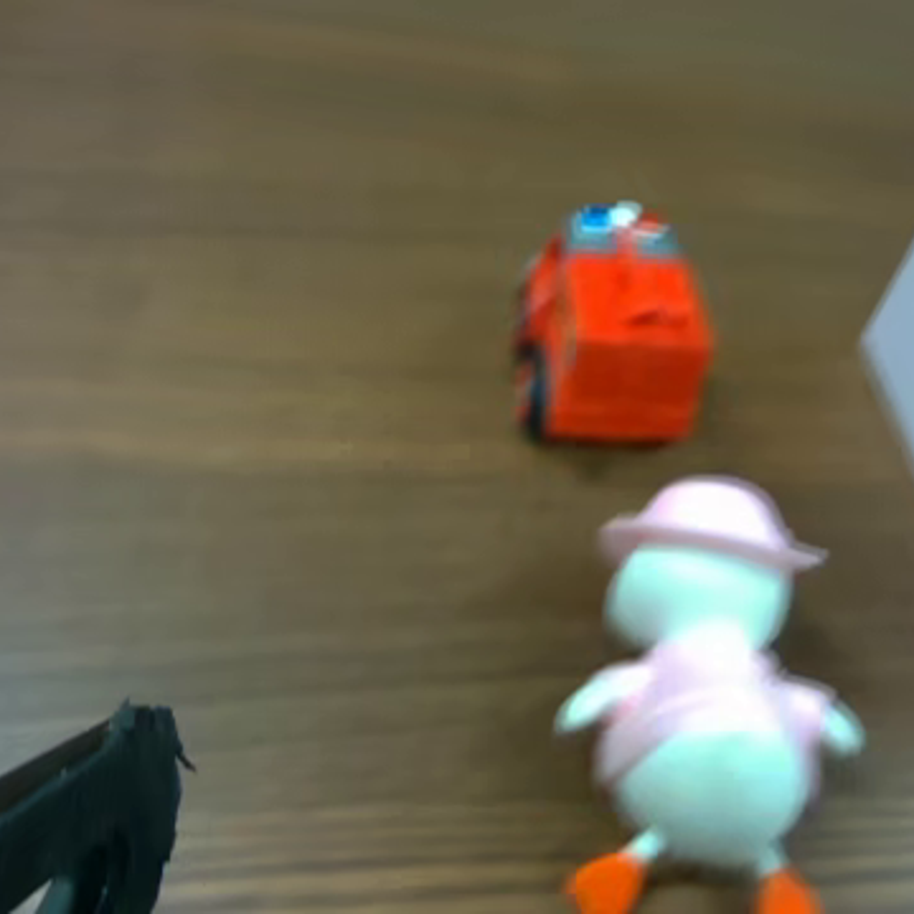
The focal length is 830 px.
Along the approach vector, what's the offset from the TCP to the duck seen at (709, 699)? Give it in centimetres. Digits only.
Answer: 8.5
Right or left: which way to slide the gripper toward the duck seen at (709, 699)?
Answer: right
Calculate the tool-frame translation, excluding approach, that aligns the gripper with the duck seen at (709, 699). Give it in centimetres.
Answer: 3.3 to the right, 7.0 down
